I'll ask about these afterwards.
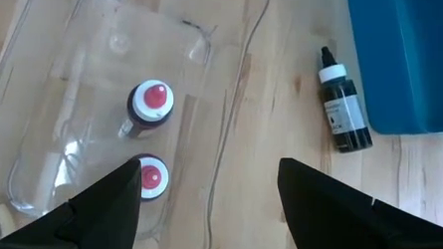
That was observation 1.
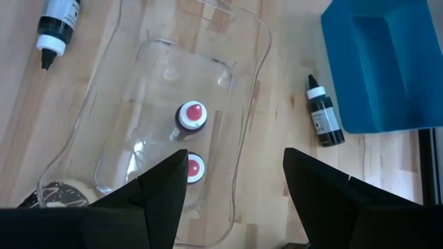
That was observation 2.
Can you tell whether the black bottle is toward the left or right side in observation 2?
right
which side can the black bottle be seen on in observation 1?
right
